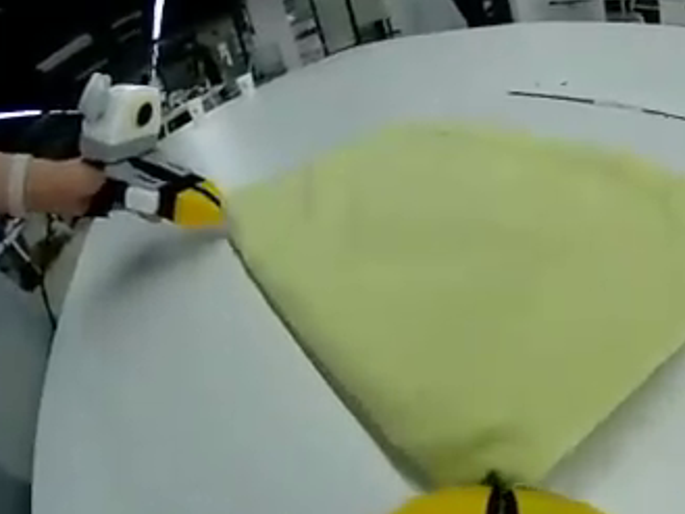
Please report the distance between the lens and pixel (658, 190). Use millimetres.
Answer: ~188 mm
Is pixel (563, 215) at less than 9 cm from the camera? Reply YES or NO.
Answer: NO
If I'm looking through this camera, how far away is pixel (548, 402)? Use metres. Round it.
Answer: ~0.12 m
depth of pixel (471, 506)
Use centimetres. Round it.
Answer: ~9 cm
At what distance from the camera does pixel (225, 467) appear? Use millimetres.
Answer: ~166 mm
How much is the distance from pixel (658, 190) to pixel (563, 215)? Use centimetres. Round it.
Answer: ~6 cm
